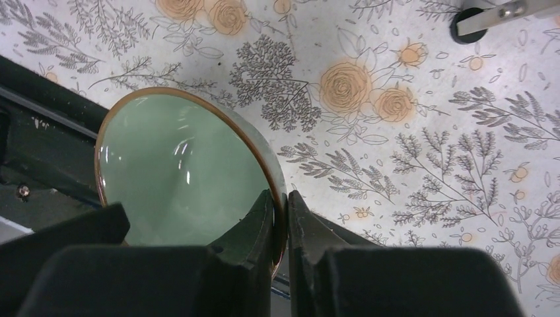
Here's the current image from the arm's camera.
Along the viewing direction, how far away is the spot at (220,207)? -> 17.9 centimeters.
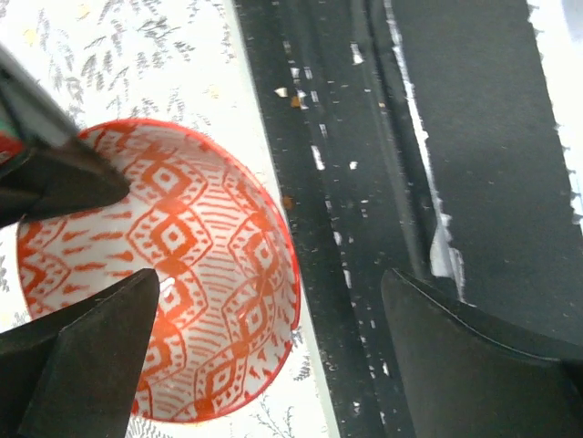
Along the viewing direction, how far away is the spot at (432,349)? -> 10.6 centimeters.
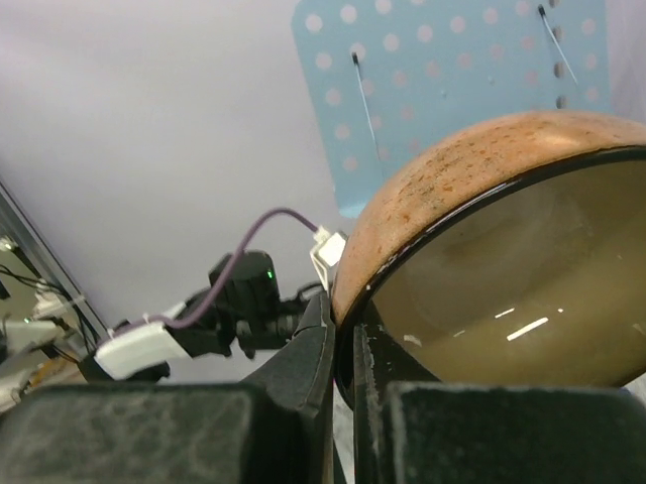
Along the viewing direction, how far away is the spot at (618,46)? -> 69.9 centimeters.
